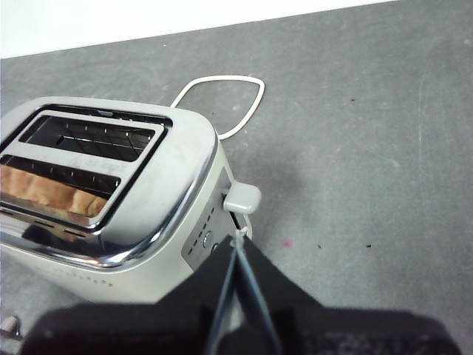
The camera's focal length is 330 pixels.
How big is the sideways gap from the hand to the toaster, and which way? In mm, please. Tell me briefly.
=> Laterally, the toaster lies away from the gripper tips by 86 millimeters to the left.
how far do I still have to push forward to be even with the toaster
In mm, please. Tell me briefly.
=> For the fingertips to be even with the toaster, the arm must advance 105 millimeters.
